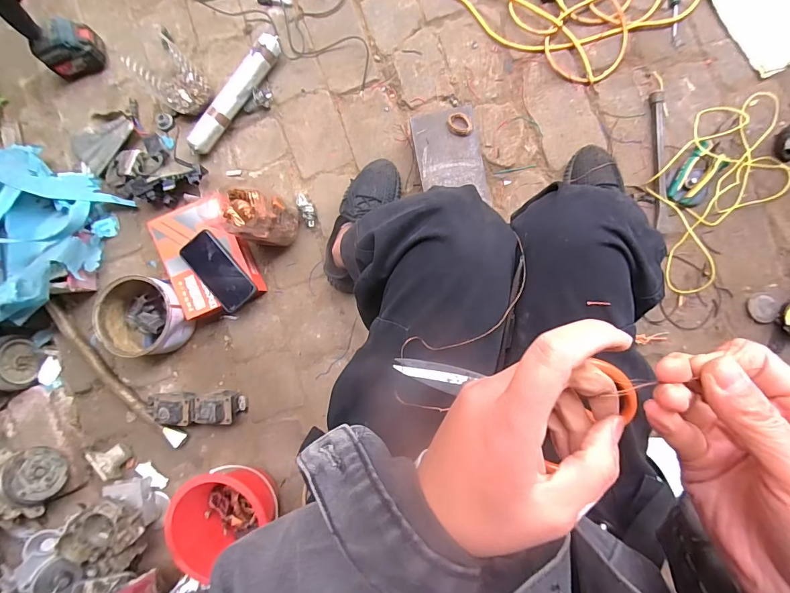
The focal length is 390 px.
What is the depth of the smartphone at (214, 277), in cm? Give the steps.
Edges: (192, 239), (245, 304)
Actual size parallel to the image plane ~ 16.1 cm
Size in pixels = sqrt((245 - 192)**2 + (304 - 239)**2) = 84 px
Distance from the camera = focal length * actual size / size in pixels = 390 * 16.1 / 84 = 74.8 cm
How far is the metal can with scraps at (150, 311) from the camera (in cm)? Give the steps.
Edges: (92, 321), (195, 321)
Actual size parallel to the image plane ~ 20.4 cm
Size in pixels = 195 - 92 = 103 px
Distance from the camera = focal length * actual size / size in pixels = 390 * 20.4 / 103 = 77.2 cm
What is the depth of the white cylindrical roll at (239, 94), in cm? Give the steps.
Edges: (277, 36), (194, 151)
Actual size parallel to the image plane ~ 28.7 cm
Size in pixels = sqrt((277 - 194)**2 + (151 - 36)**2) = 142 px
Distance from the camera = focal length * actual size / size in pixels = 390 * 28.7 / 142 = 78.8 cm
